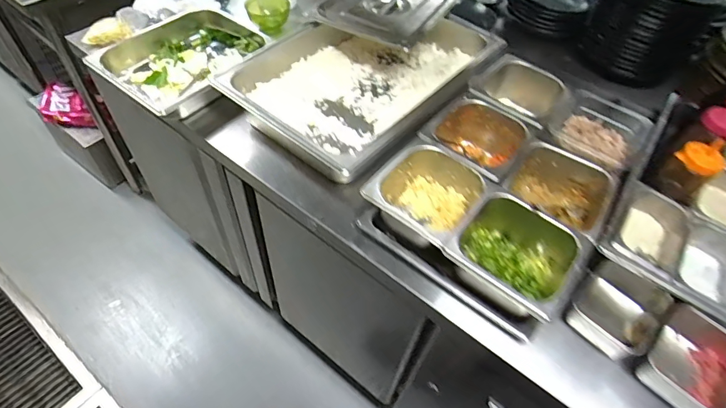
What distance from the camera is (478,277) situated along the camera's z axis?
60.2 cm

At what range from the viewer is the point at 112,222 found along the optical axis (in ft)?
5.776

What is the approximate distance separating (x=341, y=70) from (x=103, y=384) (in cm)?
123.3

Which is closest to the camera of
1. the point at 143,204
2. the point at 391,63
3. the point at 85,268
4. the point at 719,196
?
the point at 719,196

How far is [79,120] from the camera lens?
1607mm

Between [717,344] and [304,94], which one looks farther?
[304,94]

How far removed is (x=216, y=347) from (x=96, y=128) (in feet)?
3.060

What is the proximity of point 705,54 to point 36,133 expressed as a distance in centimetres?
251.2

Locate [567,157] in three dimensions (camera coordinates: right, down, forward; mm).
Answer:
(361, -82, 754)

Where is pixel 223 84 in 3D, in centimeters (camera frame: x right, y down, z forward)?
(-26.1, -22.5, 79.9)

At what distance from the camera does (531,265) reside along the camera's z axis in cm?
69.3

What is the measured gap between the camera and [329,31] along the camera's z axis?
103.4 cm

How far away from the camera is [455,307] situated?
66.8 centimetres

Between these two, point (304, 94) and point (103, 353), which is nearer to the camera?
point (304, 94)

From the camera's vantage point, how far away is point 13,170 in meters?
1.845

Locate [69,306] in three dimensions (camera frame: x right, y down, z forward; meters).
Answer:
(-1.050, 0.365, 1.526)

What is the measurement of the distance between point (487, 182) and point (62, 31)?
1273 mm

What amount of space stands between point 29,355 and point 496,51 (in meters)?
1.719

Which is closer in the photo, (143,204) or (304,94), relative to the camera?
(304,94)

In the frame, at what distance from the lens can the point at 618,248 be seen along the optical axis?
2.177 ft

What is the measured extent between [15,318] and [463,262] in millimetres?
1628

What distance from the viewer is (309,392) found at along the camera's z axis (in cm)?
146.0

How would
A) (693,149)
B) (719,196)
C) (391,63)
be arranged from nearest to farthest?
(693,149) → (719,196) → (391,63)
